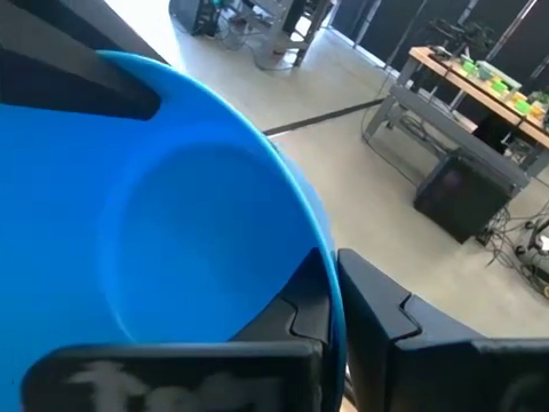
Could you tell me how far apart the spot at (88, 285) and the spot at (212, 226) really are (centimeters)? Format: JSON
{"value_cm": 5.0}

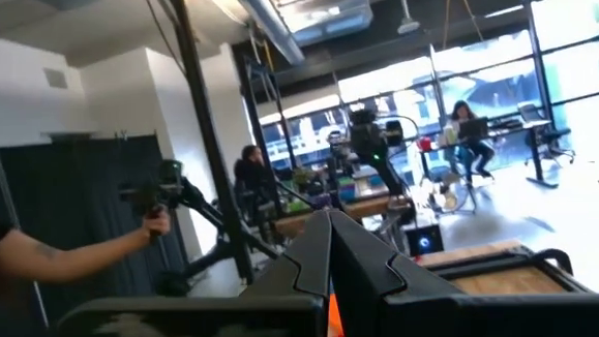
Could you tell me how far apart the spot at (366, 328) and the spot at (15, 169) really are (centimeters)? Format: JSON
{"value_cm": 305.4}

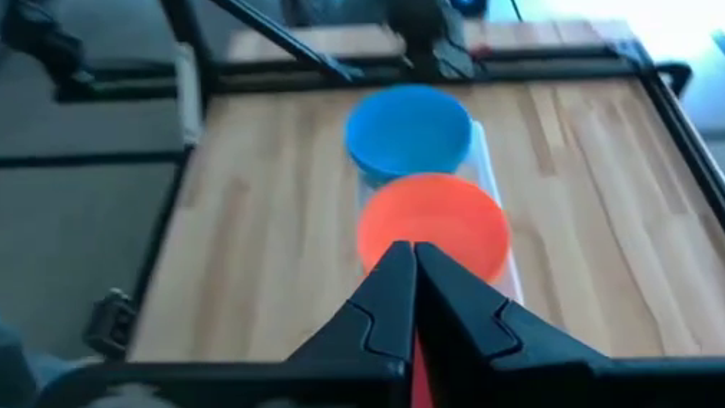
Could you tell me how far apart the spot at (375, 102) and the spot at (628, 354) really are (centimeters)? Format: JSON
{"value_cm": 37.9}

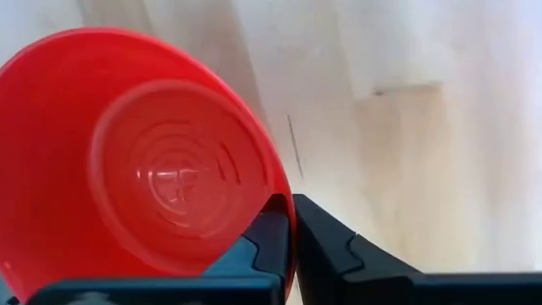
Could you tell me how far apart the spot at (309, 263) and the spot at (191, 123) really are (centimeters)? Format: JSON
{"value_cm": 7.7}

